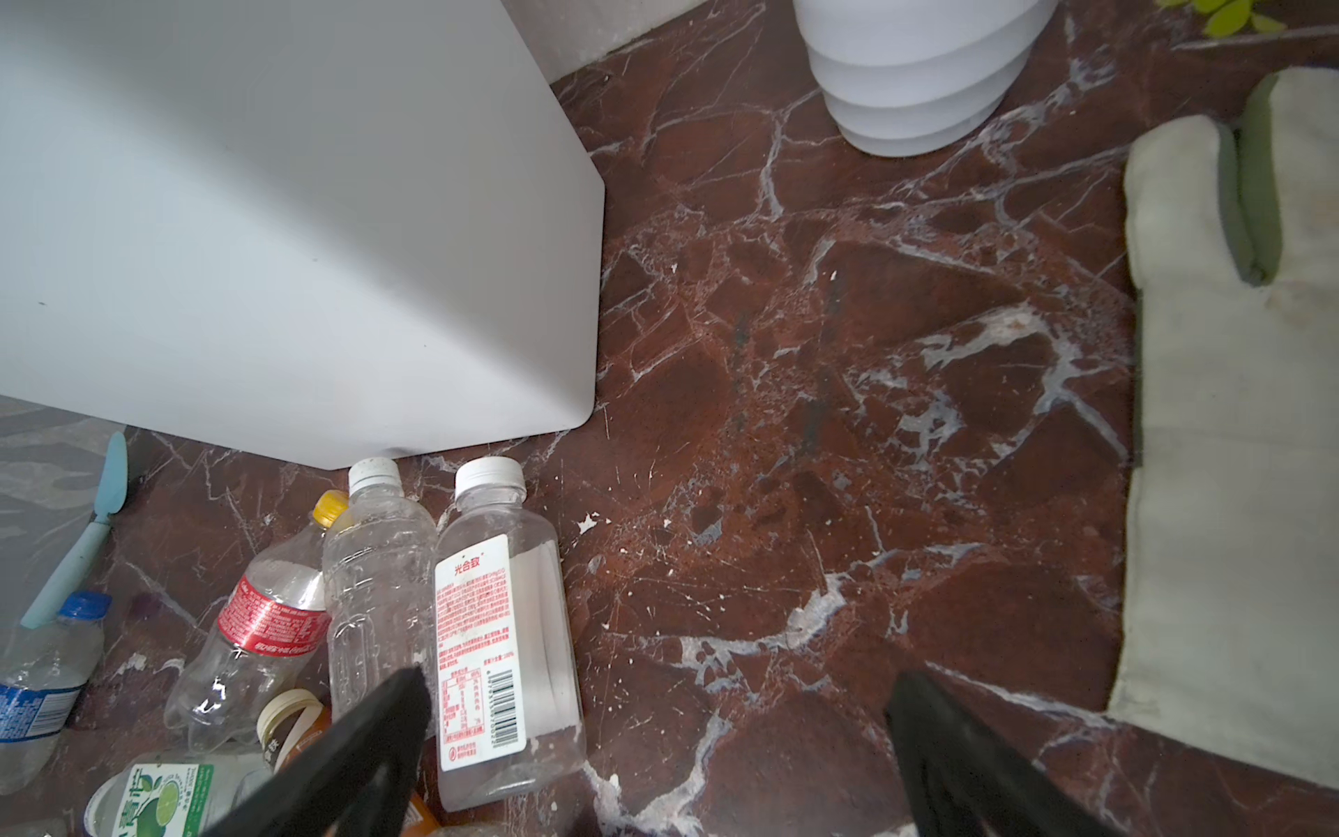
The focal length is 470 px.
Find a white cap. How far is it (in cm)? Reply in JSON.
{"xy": [490, 469], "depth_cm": 27.6}
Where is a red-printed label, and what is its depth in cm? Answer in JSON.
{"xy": [272, 629], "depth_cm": 29.6}
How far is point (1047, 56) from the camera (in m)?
0.254
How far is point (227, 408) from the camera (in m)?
0.267
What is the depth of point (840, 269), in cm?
26.5
